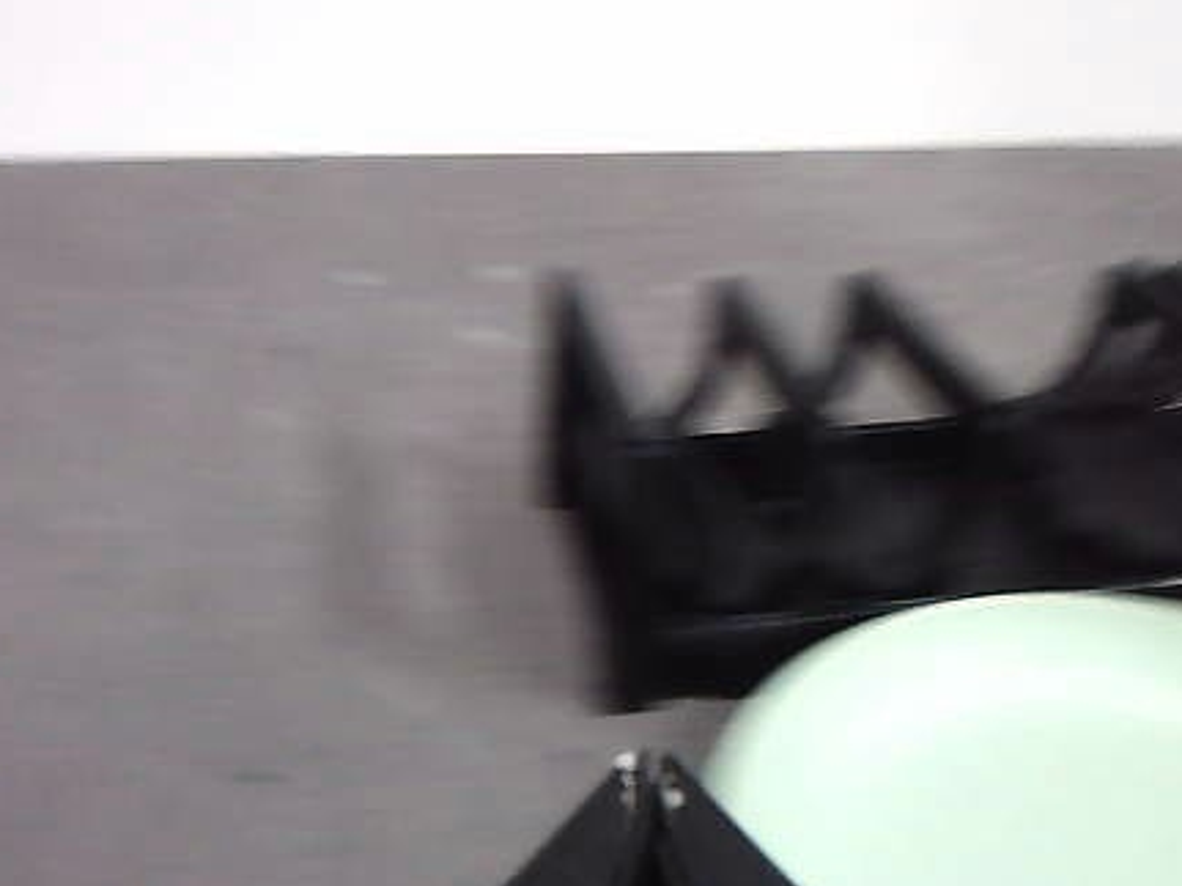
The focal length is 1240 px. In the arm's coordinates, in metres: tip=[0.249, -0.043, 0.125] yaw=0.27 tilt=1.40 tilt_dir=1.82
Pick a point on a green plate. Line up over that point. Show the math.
Green plate: pixel (1123, 832)
Where the gripper would land: below the image
Offset right in the image: about 0.127 m
Offset up in the image: about 0.127 m
Image right, in the arm's axes = (cos(yaw), sin(yaw)) = (cos(0.27), sin(0.27)) = (0.964, 0.267)
Image up, in the arm's axes = (-sin(yaw), cos(yaw)) = (-0.267, 0.964)
Move = offset right * image right + offset up * image up = 0.127 * (0.964, 0.267) + 0.127 * (-0.267, 0.964) = (0.089, 0.156) m
New position = tip + move = (0.249, -0.043) + (0.089, 0.156) = (0.338, 0.113) m
Distance to move = sqrt(0.089^2 + 0.156^2) = 0.180 m
Lined up to begin with (within 0.02 m)? 0.180 >= 0.02, so no
